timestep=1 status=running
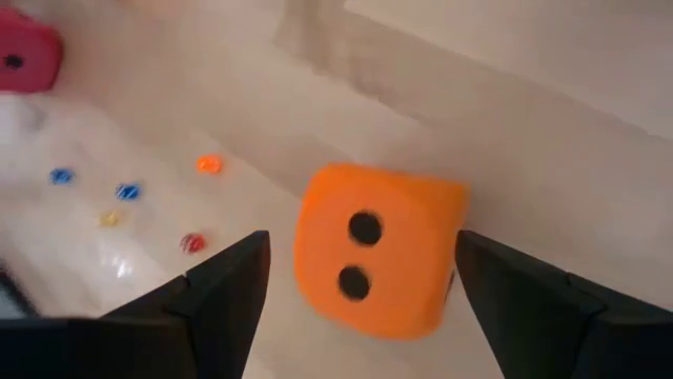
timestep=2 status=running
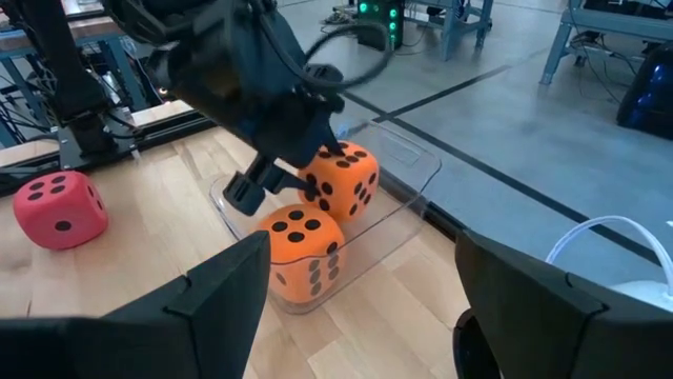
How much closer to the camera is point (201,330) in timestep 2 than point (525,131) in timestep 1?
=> 141 millimeters
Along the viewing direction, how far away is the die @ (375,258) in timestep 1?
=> about 164 millimeters
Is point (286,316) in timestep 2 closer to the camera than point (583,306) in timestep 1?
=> nope
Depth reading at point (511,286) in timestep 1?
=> about 79 millimeters
